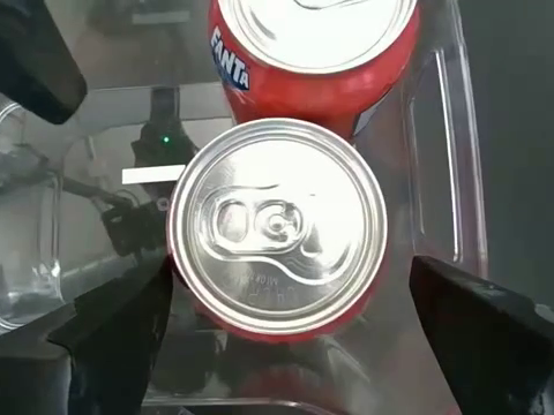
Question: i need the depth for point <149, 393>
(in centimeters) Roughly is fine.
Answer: 21 cm

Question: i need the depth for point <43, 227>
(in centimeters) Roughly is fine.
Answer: 22 cm

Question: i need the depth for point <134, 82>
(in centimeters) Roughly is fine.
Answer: 23 cm

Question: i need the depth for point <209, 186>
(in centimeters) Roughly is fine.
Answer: 10 cm

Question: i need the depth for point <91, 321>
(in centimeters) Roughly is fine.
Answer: 6 cm

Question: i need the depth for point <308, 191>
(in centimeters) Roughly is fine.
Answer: 10 cm

